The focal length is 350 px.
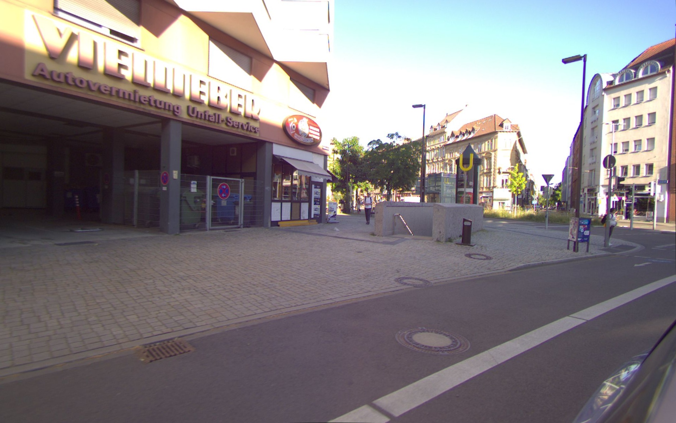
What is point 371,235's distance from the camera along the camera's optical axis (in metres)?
13.2

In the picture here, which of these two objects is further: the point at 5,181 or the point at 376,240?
the point at 5,181

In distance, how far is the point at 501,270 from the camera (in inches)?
348

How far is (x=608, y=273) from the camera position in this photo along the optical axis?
345 inches

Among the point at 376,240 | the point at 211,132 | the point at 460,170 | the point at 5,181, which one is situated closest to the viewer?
the point at 376,240

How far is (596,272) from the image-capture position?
874cm

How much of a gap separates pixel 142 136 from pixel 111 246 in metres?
8.95

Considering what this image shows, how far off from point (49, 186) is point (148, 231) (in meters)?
8.89

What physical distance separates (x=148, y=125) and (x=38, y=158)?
33.0ft

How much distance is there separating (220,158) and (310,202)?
4.78m

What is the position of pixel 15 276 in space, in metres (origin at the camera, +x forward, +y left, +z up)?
(5.41, 4.92, -1.03)

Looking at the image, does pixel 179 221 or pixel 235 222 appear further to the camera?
pixel 235 222

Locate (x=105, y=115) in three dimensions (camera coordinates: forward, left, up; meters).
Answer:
(11.43, 7.47, 2.91)

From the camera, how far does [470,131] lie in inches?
3036

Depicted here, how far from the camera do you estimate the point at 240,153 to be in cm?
1568

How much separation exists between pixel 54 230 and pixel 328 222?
37.0 feet

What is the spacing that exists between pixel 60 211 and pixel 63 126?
4.24m

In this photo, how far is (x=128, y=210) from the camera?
13.5 m

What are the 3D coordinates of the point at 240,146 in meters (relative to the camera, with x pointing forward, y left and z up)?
(15.66, 4.16, 2.62)

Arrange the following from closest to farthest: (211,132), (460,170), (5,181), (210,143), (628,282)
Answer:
(628,282), (211,132), (210,143), (5,181), (460,170)

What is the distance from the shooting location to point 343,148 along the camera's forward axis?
37.9 meters

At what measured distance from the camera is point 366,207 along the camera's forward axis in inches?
792

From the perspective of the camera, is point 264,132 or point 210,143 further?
point 210,143
